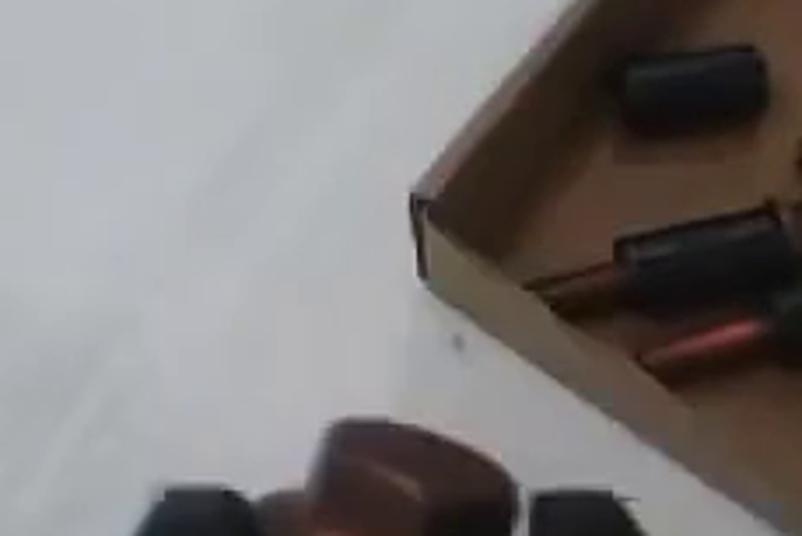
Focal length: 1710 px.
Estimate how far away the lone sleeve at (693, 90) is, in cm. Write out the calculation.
Actual span ≈ 3.5 cm
Edges: (619, 100), (768, 82)
Apparent span = √((768 − 619)² + (100 − 82)²) = 150 px
Depth = focal length × actual span / apparent span = 1710 × 3.5 / 150 = 39.9 cm
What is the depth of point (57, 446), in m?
0.380
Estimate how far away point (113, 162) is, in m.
0.418
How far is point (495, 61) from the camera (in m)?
0.428
